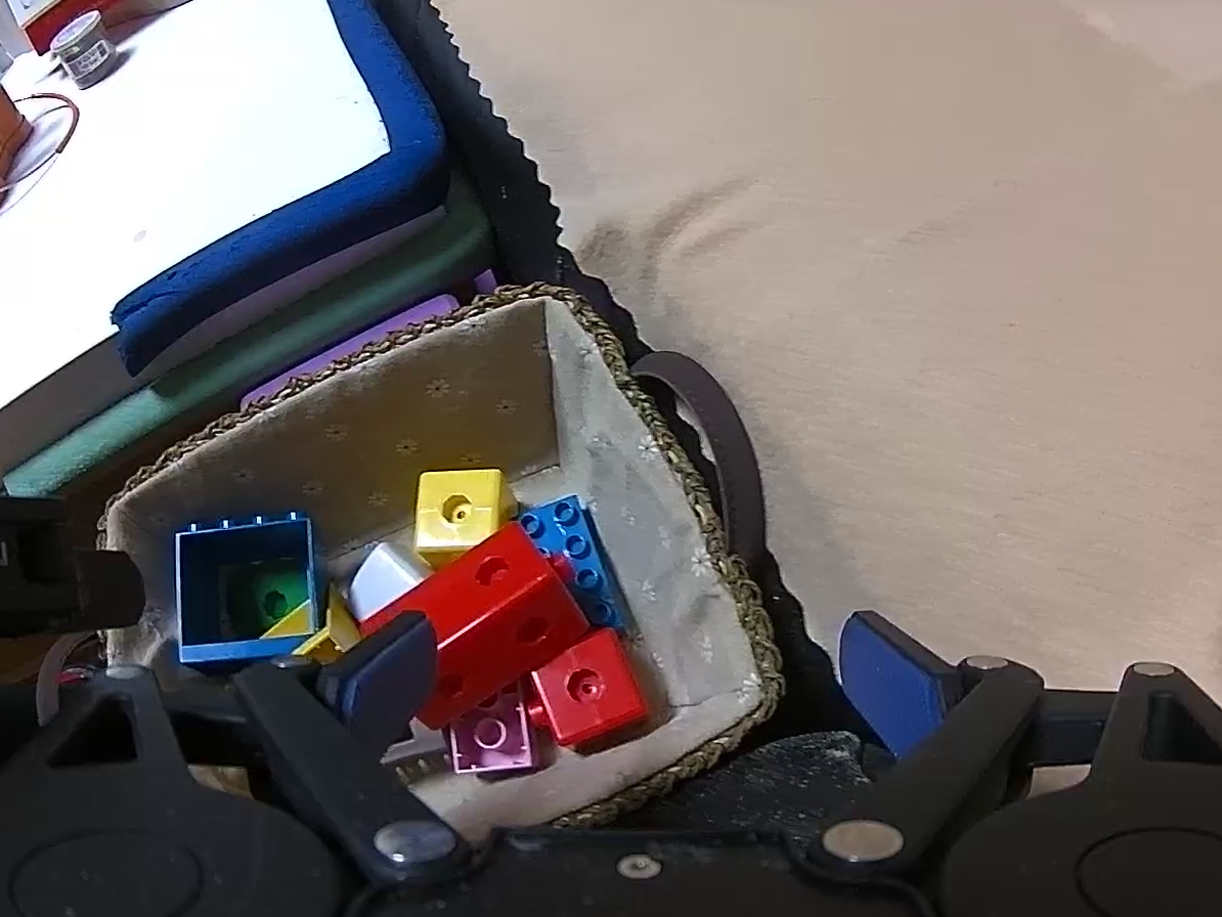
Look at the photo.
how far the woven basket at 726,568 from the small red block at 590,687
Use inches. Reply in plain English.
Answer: Between the woven basket at 726,568 and the small red block at 590,687, the distance is 3.2 inches.
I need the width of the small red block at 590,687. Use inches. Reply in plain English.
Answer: The small red block at 590,687 is roughly 1.4 inches across.
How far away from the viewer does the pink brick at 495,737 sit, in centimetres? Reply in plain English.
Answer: From where the picture was taken, the pink brick at 495,737 is about 27.8 centimetres away.
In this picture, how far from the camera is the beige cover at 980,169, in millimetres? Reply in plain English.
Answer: Measured from the camera, the beige cover at 980,169 is 223 millimetres away.
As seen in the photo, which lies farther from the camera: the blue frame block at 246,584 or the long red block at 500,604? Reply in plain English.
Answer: Between the blue frame block at 246,584 and the long red block at 500,604, the object deeper in the scene is the blue frame block.
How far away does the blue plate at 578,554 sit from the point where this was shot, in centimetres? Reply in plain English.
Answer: The blue plate at 578,554 appears at a camera distance of 30.8 centimetres.
